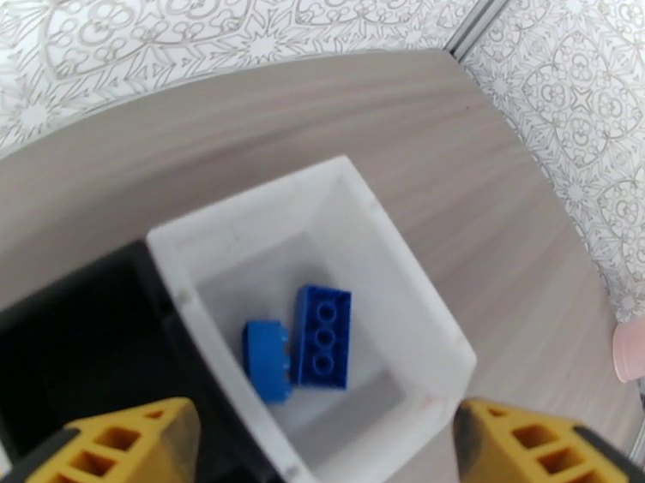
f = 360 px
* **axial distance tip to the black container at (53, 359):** 5.6cm.
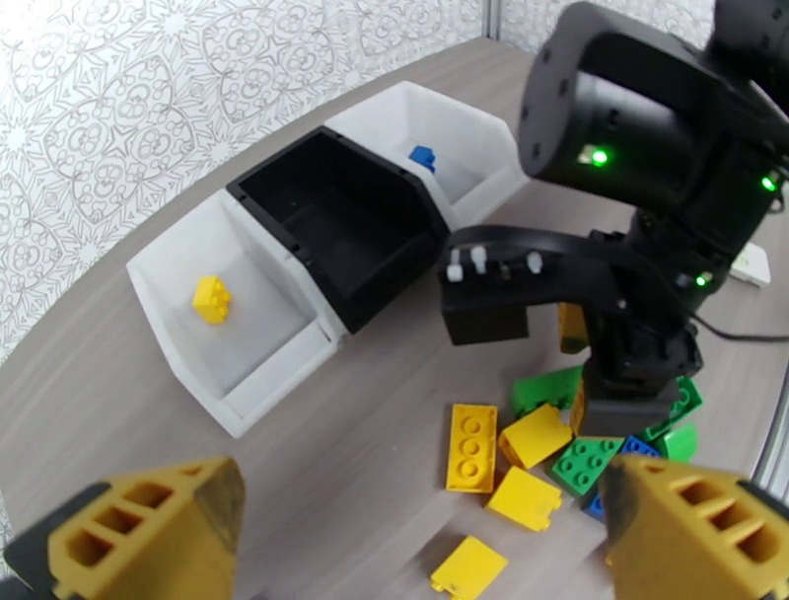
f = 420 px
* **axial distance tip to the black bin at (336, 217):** 34.9cm.
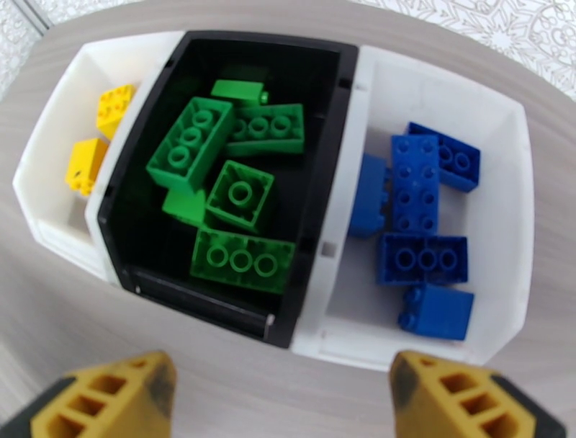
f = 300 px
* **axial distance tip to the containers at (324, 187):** 7.1cm.
